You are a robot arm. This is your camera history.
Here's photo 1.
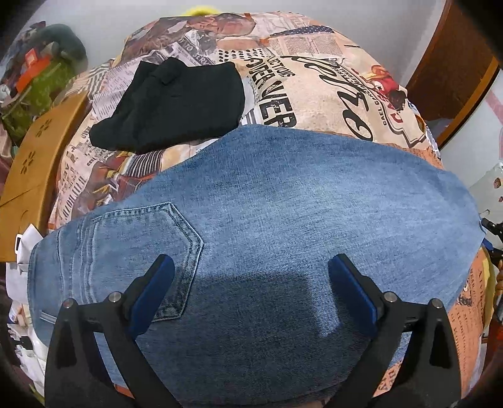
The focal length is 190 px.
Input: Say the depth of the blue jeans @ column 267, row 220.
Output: 14.2 centimetres
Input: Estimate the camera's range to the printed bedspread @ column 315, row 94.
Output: 23.2 centimetres
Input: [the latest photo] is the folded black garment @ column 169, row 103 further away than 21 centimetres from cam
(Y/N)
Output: Y
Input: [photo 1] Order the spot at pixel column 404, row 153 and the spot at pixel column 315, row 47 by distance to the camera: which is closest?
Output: the spot at pixel column 404, row 153
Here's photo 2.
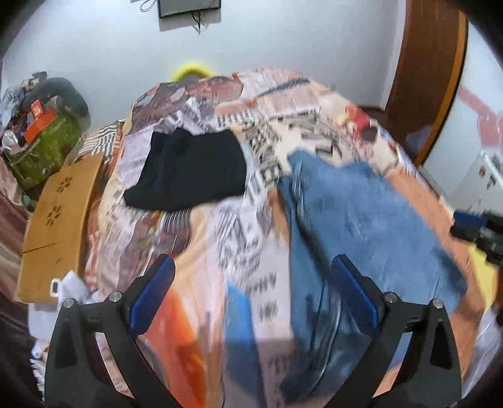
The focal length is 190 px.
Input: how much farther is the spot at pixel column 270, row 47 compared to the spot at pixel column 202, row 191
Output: 73.9 centimetres
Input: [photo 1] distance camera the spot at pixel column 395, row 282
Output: 9.4 centimetres
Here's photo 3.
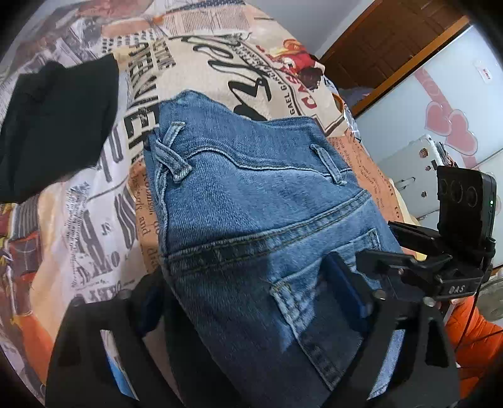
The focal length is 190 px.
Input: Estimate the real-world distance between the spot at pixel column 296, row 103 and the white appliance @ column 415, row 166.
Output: 84.3 centimetres
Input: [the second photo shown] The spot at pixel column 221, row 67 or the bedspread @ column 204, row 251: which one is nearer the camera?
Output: the bedspread @ column 204, row 251
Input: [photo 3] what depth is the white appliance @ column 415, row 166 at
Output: 68.3 centimetres
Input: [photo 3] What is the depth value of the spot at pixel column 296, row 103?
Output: 26.1 centimetres
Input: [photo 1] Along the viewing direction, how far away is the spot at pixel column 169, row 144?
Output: 26.1 centimetres
